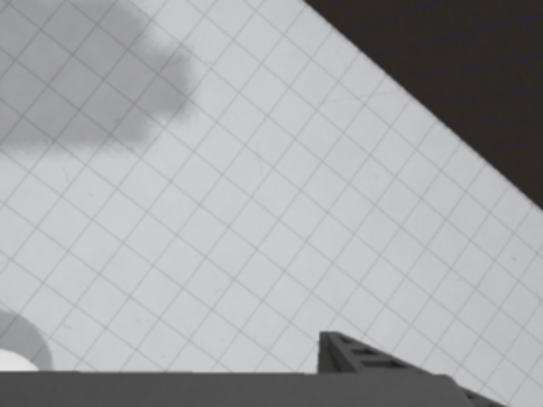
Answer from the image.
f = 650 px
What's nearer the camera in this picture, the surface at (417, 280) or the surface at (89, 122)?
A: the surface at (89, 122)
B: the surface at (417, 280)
A

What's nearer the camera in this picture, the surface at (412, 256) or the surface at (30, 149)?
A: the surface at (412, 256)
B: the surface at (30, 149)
B

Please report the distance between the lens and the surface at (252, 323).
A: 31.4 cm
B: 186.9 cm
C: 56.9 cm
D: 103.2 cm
A

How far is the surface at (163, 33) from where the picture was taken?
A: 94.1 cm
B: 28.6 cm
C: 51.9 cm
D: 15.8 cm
B

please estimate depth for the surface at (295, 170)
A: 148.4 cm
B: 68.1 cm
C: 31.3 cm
C

